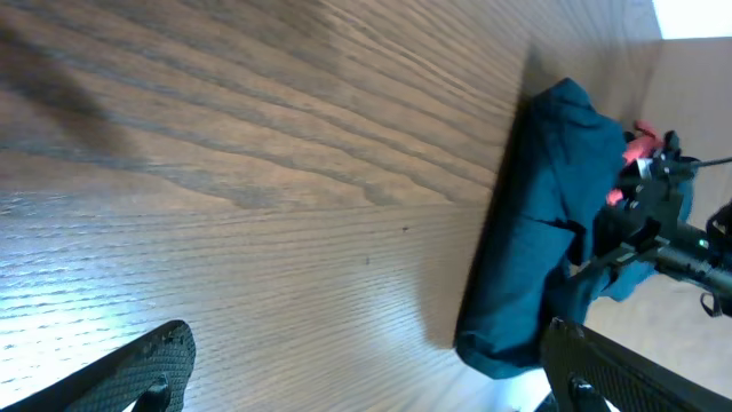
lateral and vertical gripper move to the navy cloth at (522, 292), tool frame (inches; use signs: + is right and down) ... [6, 6]
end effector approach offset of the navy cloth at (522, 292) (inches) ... 8
